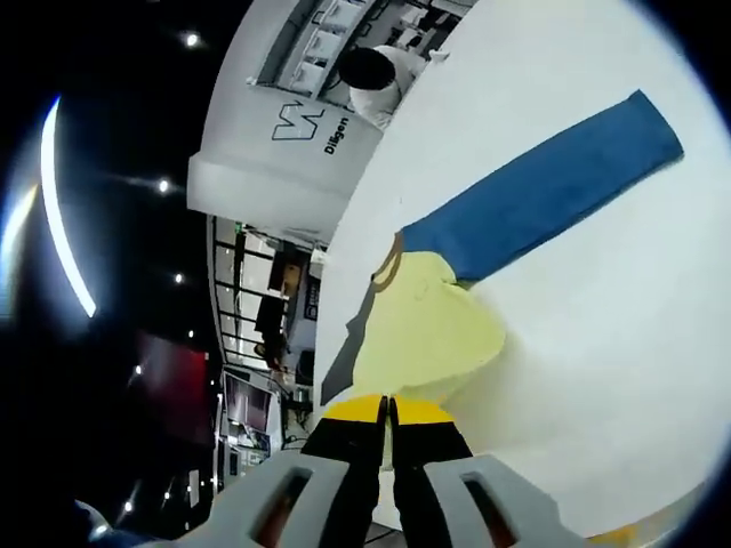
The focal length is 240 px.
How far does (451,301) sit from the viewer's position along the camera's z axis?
0.273 metres

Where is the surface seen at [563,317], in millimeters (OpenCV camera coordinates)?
(151, 27, 152)

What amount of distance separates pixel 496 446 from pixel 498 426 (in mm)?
21

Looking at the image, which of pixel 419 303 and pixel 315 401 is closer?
pixel 419 303

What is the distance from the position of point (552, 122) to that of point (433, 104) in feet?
1.386

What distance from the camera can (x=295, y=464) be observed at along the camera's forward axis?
0.053 metres

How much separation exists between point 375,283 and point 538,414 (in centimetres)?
41.5

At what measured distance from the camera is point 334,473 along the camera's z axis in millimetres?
51

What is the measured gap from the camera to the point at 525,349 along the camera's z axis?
178 mm

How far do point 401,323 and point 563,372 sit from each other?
0.254m

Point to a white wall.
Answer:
(291, 120)

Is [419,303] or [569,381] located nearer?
[569,381]

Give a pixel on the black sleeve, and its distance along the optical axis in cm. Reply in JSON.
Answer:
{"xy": [348, 348], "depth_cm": 58.2}

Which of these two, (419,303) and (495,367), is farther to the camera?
(419,303)

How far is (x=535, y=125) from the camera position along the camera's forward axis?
19.7cm

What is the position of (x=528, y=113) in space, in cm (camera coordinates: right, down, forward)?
(19.5, -22.0, 20.6)

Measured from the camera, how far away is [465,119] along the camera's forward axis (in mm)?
340

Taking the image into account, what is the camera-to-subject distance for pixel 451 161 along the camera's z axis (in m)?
0.360

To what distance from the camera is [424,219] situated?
1.311ft

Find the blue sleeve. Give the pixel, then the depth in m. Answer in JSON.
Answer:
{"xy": [543, 188], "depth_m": 0.188}
